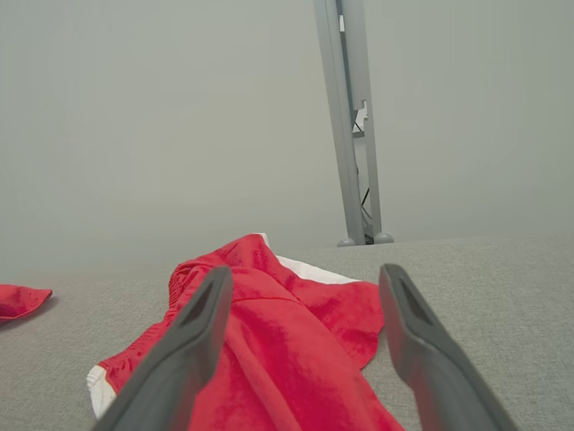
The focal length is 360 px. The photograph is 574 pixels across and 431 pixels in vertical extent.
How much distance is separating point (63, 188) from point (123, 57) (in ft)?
1.07

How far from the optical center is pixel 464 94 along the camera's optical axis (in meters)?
0.59

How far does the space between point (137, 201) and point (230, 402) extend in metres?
0.65

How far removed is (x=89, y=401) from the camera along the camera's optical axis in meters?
0.27

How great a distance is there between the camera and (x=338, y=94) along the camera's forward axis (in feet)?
2.08

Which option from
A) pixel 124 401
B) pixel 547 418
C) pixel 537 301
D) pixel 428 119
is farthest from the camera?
pixel 428 119

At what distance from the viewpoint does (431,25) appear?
0.57 meters

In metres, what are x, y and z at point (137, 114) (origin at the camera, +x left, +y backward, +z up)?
(0.289, -0.711, 0.195)

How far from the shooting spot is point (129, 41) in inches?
25.99

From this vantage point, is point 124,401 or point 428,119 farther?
point 428,119

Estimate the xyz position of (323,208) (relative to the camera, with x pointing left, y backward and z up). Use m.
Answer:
(-0.072, -0.717, 0.014)

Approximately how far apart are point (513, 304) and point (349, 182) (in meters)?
0.43

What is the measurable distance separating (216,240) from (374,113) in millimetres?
410

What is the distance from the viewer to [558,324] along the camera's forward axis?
0.26 m

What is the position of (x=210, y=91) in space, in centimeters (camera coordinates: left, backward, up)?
(14.0, -67.0, 22.6)

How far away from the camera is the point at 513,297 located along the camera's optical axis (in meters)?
0.30

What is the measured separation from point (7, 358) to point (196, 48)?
53.3 centimetres

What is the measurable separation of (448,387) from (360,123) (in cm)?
62.3

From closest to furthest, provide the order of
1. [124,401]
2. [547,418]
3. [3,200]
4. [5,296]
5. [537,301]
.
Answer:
[124,401]
[547,418]
[537,301]
[5,296]
[3,200]

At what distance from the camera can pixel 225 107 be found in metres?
0.68

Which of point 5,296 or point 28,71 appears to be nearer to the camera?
point 5,296

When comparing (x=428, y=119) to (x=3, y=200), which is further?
(x=3, y=200)

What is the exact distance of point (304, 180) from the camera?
702 mm
